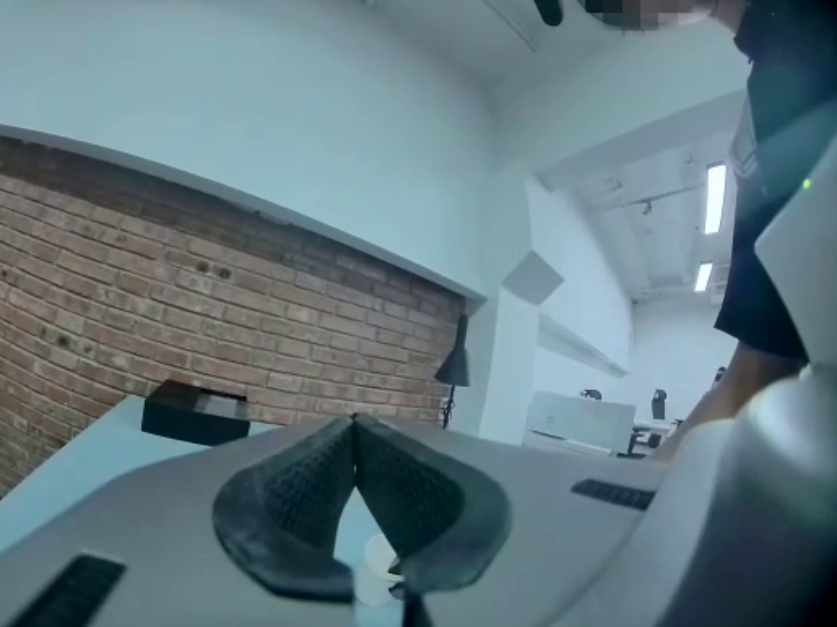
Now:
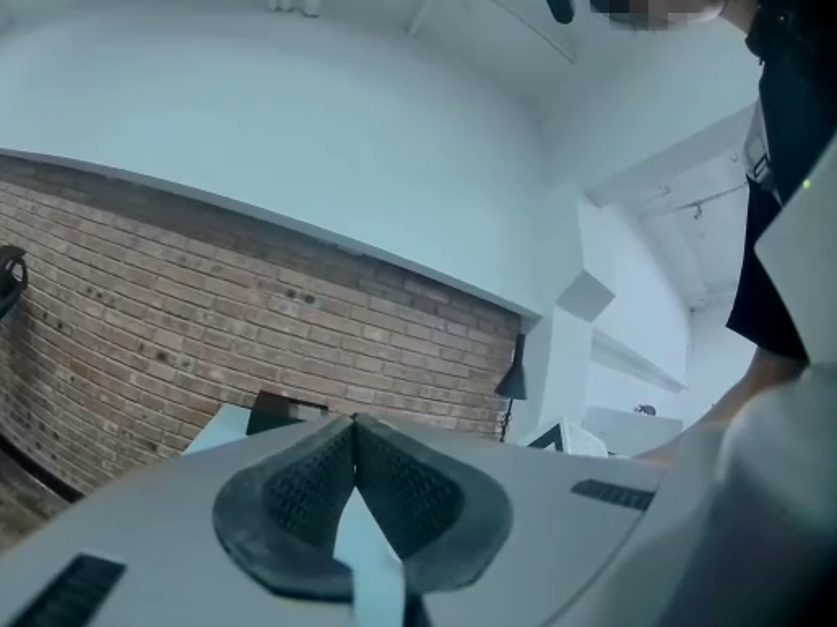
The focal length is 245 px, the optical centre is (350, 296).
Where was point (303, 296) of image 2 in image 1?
[216, 270]
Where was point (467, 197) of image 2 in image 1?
[409, 168]
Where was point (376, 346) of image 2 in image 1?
[302, 328]
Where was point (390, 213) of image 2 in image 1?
[320, 177]
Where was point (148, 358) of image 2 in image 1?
[50, 343]
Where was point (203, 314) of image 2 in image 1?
[105, 291]
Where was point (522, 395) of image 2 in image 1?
[464, 381]
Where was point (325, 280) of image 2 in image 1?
[244, 252]
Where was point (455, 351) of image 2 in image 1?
[393, 334]
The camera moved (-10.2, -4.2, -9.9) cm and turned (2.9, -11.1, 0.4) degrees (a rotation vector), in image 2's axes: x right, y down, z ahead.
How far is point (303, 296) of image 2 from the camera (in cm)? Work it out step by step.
In image 1: (216, 270)
Lens distortion: too large to triangulate
Estimated depth: about 89.3 cm
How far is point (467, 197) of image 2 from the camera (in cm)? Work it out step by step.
In image 1: (409, 168)
Lens distortion: too large to triangulate
Estimated depth: about 99.2 cm
